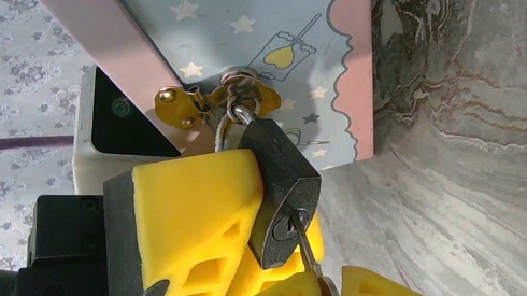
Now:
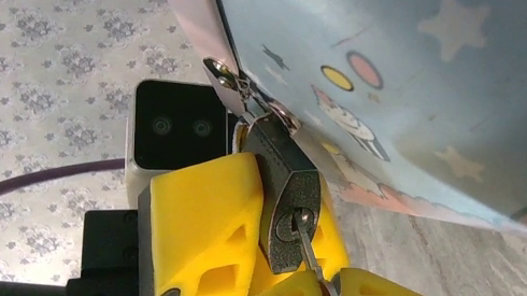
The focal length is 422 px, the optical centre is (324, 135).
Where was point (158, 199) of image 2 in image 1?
moved
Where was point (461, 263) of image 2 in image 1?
[351, 225]
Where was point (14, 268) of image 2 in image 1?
out of view
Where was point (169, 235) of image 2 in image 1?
moved
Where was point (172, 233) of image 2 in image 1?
moved
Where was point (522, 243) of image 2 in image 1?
[380, 177]
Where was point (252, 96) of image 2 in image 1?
moved
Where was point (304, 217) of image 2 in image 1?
moved
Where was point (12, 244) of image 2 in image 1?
out of view
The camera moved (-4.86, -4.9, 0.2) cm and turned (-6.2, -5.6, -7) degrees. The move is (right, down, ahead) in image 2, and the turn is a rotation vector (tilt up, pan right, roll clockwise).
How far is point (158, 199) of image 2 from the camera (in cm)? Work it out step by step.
In image 1: it moved, so can't triangulate
Depth: about 11.5 cm
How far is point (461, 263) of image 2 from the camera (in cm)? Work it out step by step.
In image 1: (351, 225)
Lens distortion: small
Without the rotation = (351, 225) rotated by (6.2, 5.6, 7) degrees = (384, 184)
Shift in y = 184 - 263 = -79 px
Pixels from centre = 184 - 135 = 49 px
Depth = (focal length * move down - pixels from centre * move ahead) / shift = (422 * (-4.9) - 49 * 0.2) / (-79) = (-2067.8 - 9.8) / (-79) = -2077.6 / (-79) = 26.3 cm
